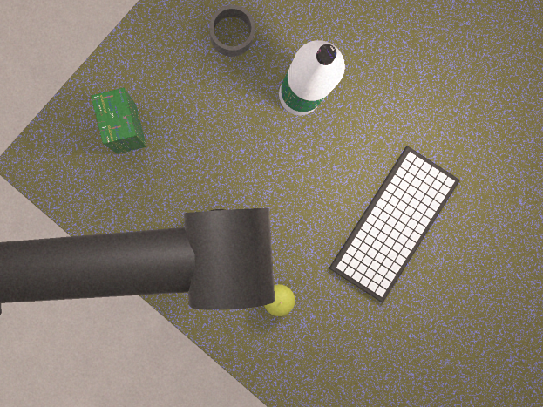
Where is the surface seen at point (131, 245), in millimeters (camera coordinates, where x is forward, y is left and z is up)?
(715, 166, -49)

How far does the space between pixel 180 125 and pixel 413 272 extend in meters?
0.570

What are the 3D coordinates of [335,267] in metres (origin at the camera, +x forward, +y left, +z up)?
(1.263, -0.131, -0.130)

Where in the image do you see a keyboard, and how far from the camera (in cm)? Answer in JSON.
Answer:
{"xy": [394, 224], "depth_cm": 127.4}

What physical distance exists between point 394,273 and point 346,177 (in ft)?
0.721

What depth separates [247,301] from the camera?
0.683m

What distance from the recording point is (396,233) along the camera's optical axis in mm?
1273

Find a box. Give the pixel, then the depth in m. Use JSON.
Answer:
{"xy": [118, 120], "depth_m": 1.080}

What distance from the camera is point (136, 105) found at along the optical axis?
124.6cm

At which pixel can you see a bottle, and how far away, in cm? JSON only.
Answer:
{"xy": [311, 77], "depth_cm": 102.1}

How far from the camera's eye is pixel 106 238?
73.2cm

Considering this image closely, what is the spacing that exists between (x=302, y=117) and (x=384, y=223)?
278mm

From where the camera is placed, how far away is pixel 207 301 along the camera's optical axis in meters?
0.685

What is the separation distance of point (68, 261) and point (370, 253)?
2.319 ft

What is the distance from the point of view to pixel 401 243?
1.277 m

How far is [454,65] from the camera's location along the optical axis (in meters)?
1.312

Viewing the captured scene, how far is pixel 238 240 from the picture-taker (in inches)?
26.86
